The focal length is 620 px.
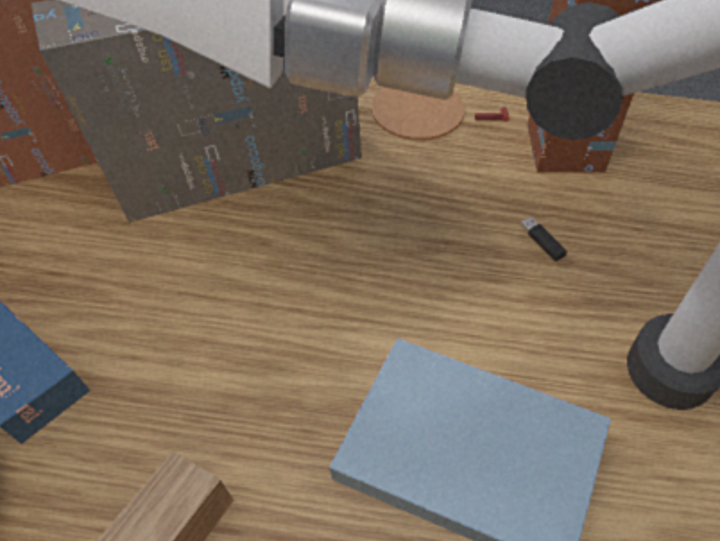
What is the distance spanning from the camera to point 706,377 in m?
0.42

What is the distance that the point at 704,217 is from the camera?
559 millimetres

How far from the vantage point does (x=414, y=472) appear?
0.40 m

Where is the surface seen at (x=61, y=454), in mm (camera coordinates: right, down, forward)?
(-203, 127, 453)

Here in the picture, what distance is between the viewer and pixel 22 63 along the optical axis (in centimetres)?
54.4

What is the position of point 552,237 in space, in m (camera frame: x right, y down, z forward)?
(0.172, -0.030, 0.540)

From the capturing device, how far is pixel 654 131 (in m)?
0.64

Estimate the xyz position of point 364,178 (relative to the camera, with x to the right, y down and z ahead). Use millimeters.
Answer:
(6, -88, 609)

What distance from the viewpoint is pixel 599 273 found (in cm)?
52.5

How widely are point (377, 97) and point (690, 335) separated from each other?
416 mm

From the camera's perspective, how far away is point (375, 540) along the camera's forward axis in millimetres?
401

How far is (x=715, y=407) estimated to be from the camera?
44.0 centimetres

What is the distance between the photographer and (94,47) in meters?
0.46
